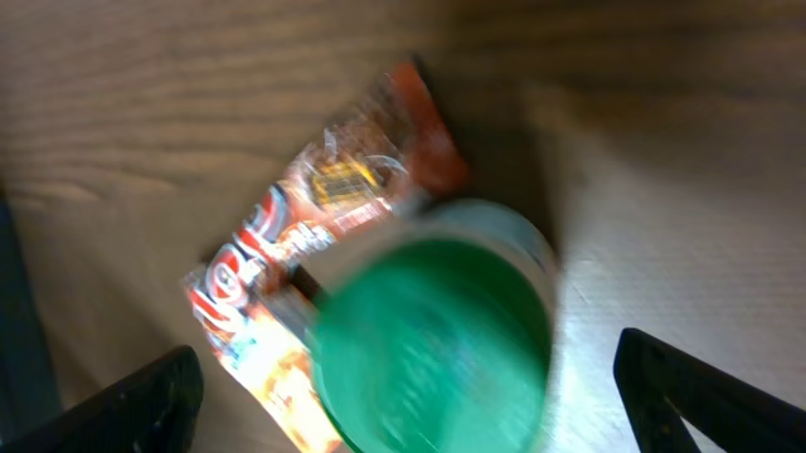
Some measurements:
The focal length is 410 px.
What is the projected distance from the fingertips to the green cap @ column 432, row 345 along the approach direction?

0.5 cm

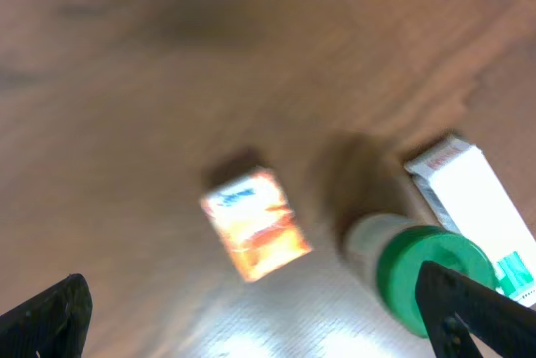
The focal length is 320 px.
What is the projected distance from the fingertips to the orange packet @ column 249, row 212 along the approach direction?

14.3 cm

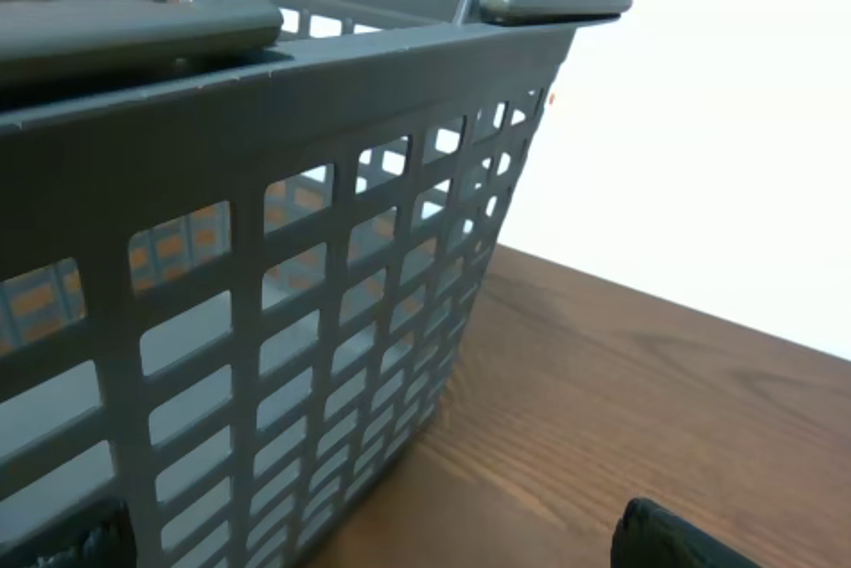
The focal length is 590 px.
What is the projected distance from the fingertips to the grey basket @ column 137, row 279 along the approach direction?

3.6 cm

